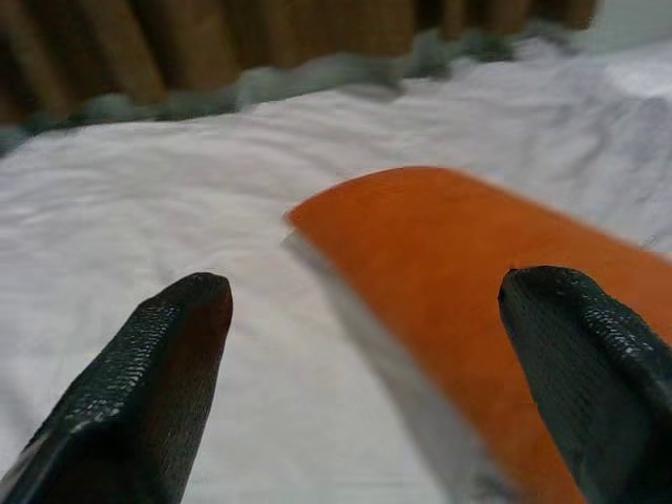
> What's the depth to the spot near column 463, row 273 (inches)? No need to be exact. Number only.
13
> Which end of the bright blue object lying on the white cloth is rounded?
The object on the white cloth is orange, not blue, and its far end is rounded.
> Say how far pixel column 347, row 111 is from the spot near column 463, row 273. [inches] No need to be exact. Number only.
25
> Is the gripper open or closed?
The gripper is open.
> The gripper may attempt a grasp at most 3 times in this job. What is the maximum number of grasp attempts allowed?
3 attempts
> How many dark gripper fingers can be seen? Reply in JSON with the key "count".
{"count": 2}
